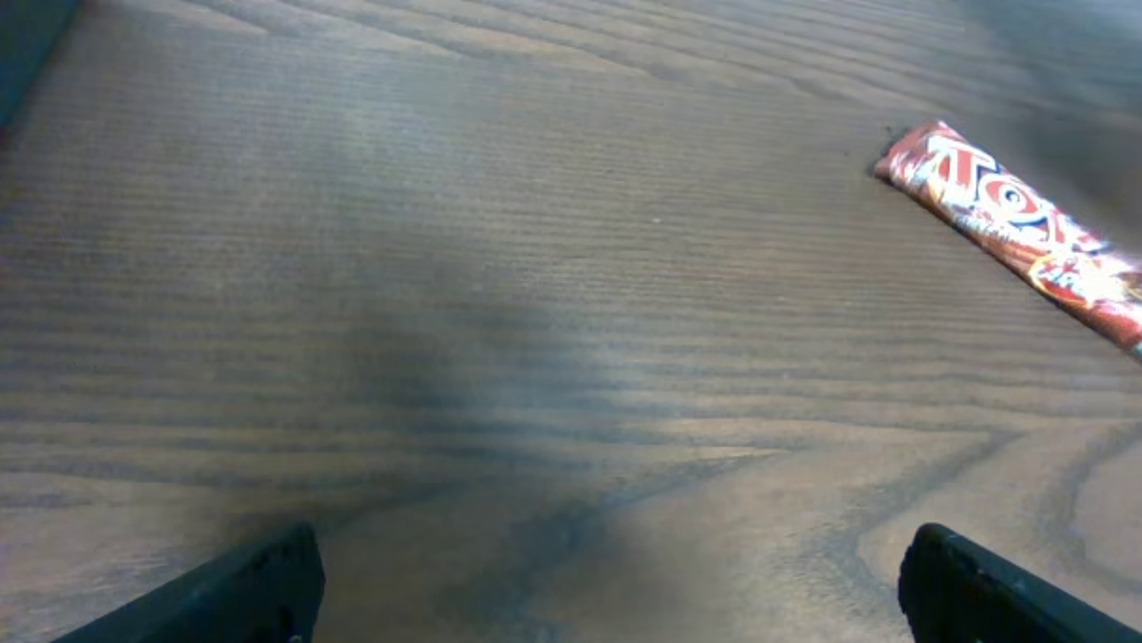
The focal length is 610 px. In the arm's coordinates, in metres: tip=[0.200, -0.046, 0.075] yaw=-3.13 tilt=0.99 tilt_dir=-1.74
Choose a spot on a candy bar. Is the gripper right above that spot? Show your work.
Candy bar: pixel (1112, 289)
Spot straight below the gripper: (519, 610)
Error right in the image ≈ 0.259 m
Error up in the image ≈ 0.140 m
Image right, in the arm's axes = (cos(yaw), sin(yaw)) = (cos(-3.13), sin(-3.13)) = (-1.000, -0.012)
Image up, in the arm's axes = (-sin(yaw), cos(yaw)) = (0.012, -1.000)
Move = error right × image right + error up × image up = 0.259 × (-1.000, -0.012) + 0.140 × (0.012, -1.000) = (-0.257, -0.143) m
Target = tip + move = (0.200, -0.046) + (-0.257, -0.143) = (-0.057, -0.189) m
Distance to move = √((-0.257)² + (-0.143)²) = 0.294 m
Lined up (within 0.02 m)? 0.294 ≥ 0.02, so no
